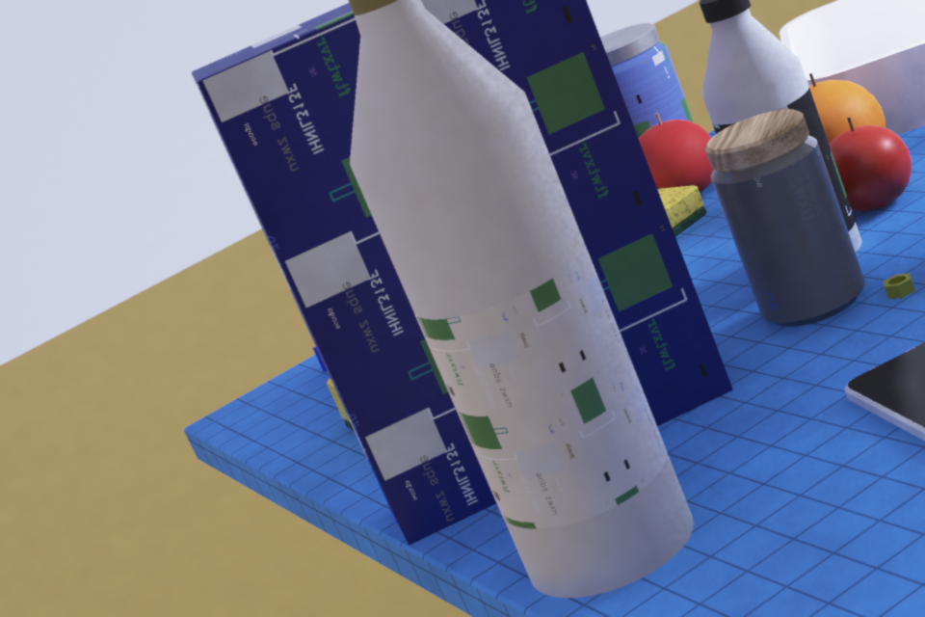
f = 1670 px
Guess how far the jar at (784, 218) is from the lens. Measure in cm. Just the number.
97.9

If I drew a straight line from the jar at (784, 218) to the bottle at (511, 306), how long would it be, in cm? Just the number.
28.3

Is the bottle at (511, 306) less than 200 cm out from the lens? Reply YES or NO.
YES.

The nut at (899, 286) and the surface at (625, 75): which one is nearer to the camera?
nut at (899, 286)

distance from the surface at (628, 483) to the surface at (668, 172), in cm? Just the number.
55.3

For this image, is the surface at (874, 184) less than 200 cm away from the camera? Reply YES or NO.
YES.

